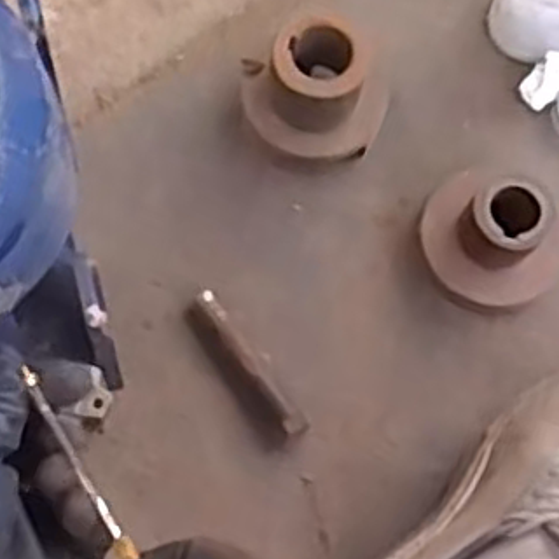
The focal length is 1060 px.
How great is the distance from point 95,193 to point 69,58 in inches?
5.95

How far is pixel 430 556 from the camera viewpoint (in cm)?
75.4

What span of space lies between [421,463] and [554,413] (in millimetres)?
113

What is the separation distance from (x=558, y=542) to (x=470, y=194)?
0.309 m

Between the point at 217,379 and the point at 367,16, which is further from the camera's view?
the point at 367,16

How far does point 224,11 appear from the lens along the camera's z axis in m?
0.998

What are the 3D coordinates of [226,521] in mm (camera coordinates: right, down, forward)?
(-43, 194, 841)

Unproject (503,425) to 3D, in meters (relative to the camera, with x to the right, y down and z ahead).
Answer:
(0.173, 0.114, 0.836)

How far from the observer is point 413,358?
0.896 m

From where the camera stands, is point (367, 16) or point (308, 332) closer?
point (308, 332)

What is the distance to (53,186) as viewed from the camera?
0.475 m

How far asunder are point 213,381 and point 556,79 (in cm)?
40.3

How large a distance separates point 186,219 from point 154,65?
16.0 centimetres

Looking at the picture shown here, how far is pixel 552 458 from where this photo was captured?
2.551 ft

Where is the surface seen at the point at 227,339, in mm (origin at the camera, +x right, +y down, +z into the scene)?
(-43, 49, 863)

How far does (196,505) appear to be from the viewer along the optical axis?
0.845 m

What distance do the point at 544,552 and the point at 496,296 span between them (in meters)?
0.249

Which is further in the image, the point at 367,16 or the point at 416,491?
the point at 367,16

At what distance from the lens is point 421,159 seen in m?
0.955

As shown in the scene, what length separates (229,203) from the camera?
917 mm

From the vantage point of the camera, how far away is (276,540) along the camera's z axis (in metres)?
0.837
